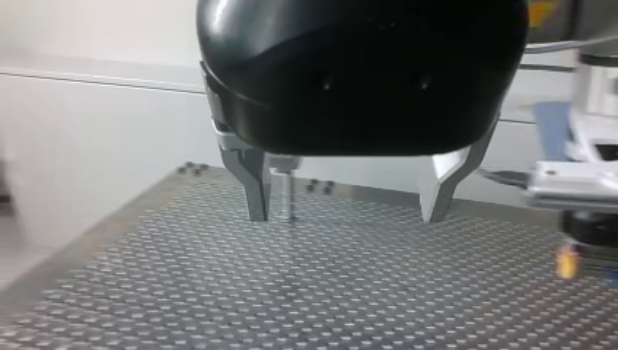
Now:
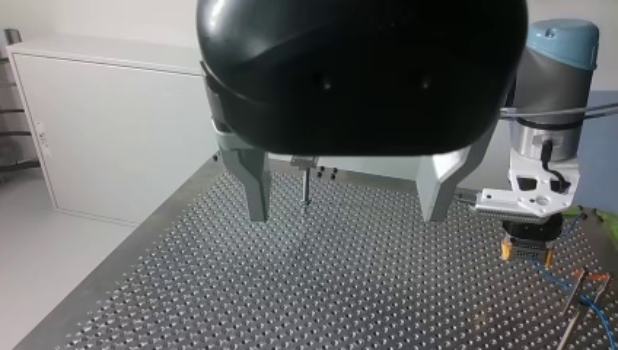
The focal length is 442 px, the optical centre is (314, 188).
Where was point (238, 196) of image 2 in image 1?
[201, 211]
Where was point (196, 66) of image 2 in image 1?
[181, 82]
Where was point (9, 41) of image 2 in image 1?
out of view
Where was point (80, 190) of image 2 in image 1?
[56, 223]
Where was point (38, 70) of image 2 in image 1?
[13, 90]
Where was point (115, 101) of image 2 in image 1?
[93, 122]
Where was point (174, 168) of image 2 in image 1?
hidden
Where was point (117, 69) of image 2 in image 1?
[95, 86]
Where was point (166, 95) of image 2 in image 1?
[148, 114]
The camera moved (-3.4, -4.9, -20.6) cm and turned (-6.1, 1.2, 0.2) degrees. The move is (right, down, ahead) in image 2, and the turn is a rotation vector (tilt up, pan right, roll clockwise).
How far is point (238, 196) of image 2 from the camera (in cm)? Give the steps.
Same point in image 1: (201, 211)
Lens distortion: small
Without the rotation = (201, 211) rotated by (6.1, -1.2, -0.2) degrees = (191, 164)
Parallax in x = 191 − 238 = -47 px
Pixels from centre = 191 − 314 = -123 px
Depth = (focal length × move right − pixels from centre × move ahead) ÷ parallax = (442 × (-3.4) − (-123) × (-20.6)) ÷ (-47) = (-1502.8 − 2533.8) ÷ (-47) = -4036.6 ÷ (-47) = 85.9 cm
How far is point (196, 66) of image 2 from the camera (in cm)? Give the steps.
Same point in image 1: (181, 82)
Lens distortion: small
Without the rotation = (181, 82) rotated by (6.1, -1.2, -0.2) degrees = (166, 30)
Parallax in y = 30 − 66 = -36 px
Pixels from centre = 30 − 188 = -158 px
Depth = (focal length × move down − pixels from centre × move ahead) ÷ parallax = (442 × (-4.9) − (-158) × (-20.6)) ÷ (-36) = (-2165.8 − 3254.8) ÷ (-36) = -5420.6 ÷ (-36) = 150.6 cm
